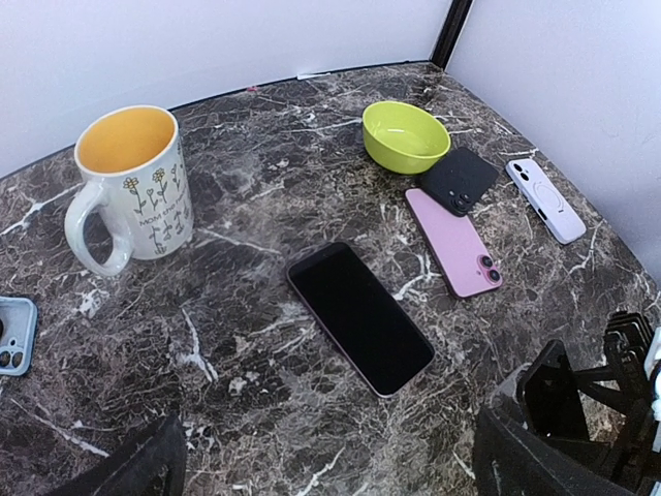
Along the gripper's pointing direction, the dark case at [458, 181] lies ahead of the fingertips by 14 in.
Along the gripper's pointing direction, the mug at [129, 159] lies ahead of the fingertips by 9 in.
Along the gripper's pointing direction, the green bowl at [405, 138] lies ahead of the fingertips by 16 in.
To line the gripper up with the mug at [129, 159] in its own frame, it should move 7 in to the left and 2 in up.
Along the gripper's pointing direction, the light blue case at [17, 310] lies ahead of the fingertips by 6 in.
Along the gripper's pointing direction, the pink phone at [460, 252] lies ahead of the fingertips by 11 in.
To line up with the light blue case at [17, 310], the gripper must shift left.
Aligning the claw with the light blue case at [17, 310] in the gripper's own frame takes 12 in to the left and 3 in down.
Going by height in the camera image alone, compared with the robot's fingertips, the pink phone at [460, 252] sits higher.
